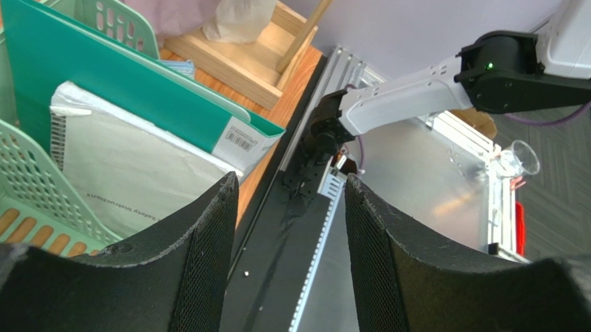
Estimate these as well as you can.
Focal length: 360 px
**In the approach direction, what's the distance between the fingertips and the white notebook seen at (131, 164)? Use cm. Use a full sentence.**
The along-axis distance from the fingertips to the white notebook seen at (131, 164) works out to 13.2 centimetres.

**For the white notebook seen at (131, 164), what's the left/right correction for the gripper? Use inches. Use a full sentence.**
The off-center distance of the white notebook seen at (131, 164) from the gripper centerline is 6.5 inches left.

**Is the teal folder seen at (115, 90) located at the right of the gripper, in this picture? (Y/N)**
N

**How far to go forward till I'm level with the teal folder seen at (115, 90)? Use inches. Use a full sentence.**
In the gripper's forward direction, the gap from the tips to the teal folder seen at (115, 90) measures 6.0 inches.

